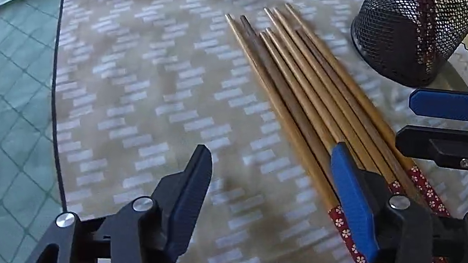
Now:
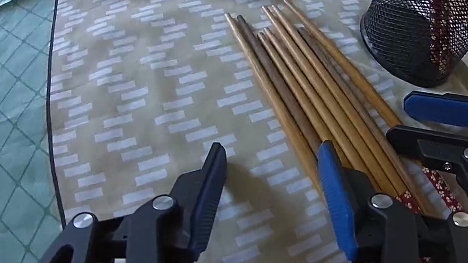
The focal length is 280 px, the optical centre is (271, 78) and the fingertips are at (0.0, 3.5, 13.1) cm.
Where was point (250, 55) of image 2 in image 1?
[249, 53]
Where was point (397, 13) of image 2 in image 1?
[385, 16]
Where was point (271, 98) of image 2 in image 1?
[268, 92]
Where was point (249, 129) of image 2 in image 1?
[244, 121]
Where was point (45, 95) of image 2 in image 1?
[50, 86]
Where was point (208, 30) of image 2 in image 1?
[207, 30]
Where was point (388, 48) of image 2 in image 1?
[377, 49]
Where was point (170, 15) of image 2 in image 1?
[171, 15]
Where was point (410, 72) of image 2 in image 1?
[398, 72]
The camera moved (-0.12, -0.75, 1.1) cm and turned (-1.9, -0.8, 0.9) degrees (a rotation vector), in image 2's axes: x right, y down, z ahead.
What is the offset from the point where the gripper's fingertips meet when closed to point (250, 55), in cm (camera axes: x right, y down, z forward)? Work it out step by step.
Match in image 1: (249, 53)
Lens distortion: small
With the camera's turn undone = (249, 53) rotated by (1.9, 0.8, -0.9) degrees = (252, 44)
Parallax in y = 44 - 55 = -11 px
Pixels from centre = 44 - 78 = -34 px
Depth = (focal length * move down - pixels from centre * move ahead) / parallax = (280 * (-0.75) - (-34) * 1.1) / (-11) = (-210 - (-37.4)) / (-11) = -172.6 / (-11) = 15.7 cm
Right of the camera = (x - centre x) * depth / focal length = (250 - 271) * 15.7 / 280 = -1.2 cm
Down from the camera = (y - centre y) * depth / focal length = (55 - 78) * 15.7 / 280 = -1.3 cm
From the fingertips = (right, down, depth) - fingertips = (-1.2, -1.3, 15.7) - (0.0, 3.5, 13.1) = (-1.2, -4.8, 2.6) cm
Between the fingers? no
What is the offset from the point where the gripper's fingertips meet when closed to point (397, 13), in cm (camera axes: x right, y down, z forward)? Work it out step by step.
Match in image 1: (385, 16)
Lens distortion: too large to triangulate
Depth by eye ≈ 15.8 cm
Right of the camera ≈ 7.8 cm
Down from the camera ≈ -4.0 cm
From the fingertips = (right, down, depth) - fingertips = (7.8, -4.0, 15.8) - (0.0, 3.5, 13.1) = (7.8, -7.5, 2.7) cm
Between the fingers? no
